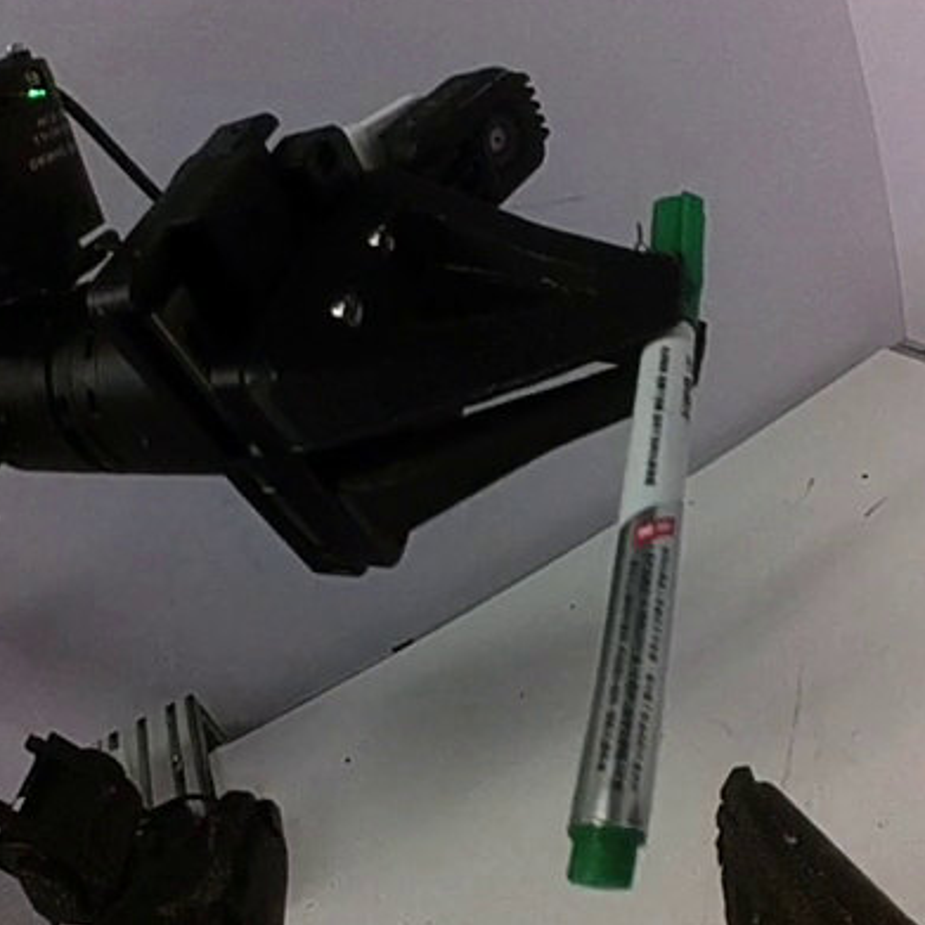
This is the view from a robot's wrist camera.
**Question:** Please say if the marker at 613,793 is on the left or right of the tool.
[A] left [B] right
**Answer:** [B]

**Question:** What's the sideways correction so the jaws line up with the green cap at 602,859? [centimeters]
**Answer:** Right 1 centimeter.

